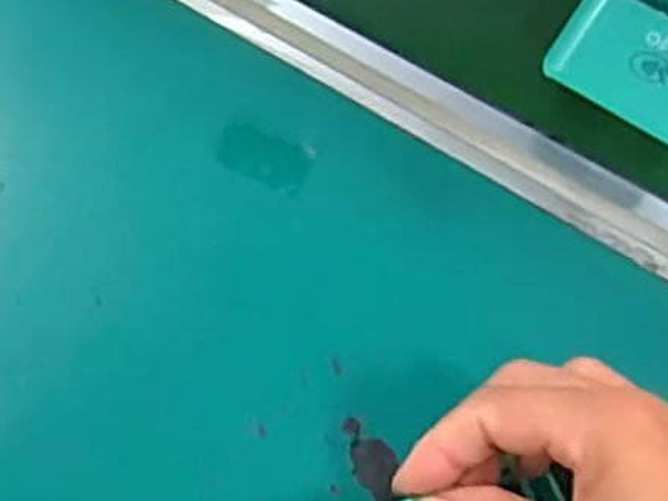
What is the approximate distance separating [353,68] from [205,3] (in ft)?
0.255

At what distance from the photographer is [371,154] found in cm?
39.6

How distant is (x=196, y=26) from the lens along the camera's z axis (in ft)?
1.337

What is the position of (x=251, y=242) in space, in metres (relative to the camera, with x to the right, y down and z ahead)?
(-0.034, -0.003, 0.369)

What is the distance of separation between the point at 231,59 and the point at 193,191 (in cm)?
7.1

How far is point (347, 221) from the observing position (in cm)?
38.0

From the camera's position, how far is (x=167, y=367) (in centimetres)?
34.6

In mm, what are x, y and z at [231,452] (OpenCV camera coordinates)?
(-39, 74, 340)

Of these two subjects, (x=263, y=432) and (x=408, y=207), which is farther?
(x=408, y=207)

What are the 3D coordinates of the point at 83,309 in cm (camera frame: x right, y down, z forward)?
(-10.0, 2.4, 35.0)

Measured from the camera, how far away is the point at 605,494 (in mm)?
271

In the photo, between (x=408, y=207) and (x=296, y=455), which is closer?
(x=296, y=455)

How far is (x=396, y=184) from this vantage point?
392 millimetres

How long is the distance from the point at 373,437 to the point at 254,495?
4.9 cm

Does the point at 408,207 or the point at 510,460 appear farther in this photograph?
the point at 408,207

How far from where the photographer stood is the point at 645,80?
1.304 feet

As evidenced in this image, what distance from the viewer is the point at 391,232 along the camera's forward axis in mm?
382

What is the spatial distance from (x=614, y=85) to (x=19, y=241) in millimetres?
264

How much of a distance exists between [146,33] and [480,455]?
0.235m

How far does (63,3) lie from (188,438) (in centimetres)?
21.0

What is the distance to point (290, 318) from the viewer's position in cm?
35.9
